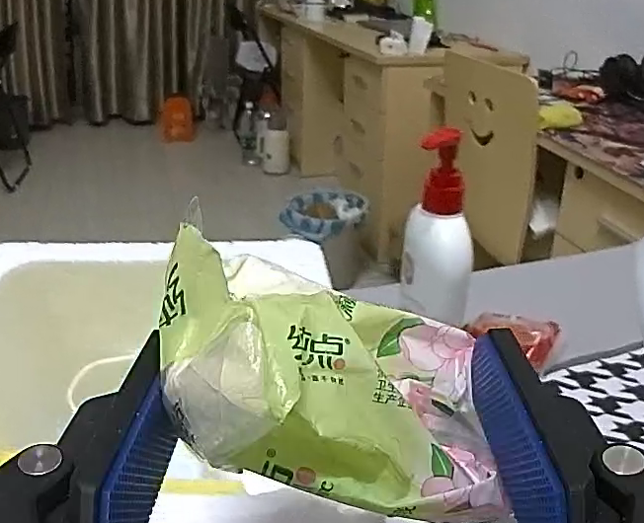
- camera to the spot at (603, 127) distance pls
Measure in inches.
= 44.2
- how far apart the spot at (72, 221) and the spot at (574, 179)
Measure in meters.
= 1.982
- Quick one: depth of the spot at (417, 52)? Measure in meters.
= 1.825
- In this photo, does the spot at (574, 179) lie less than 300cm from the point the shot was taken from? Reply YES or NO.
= YES
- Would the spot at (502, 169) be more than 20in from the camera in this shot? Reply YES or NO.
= YES
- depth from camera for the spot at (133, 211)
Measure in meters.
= 2.458
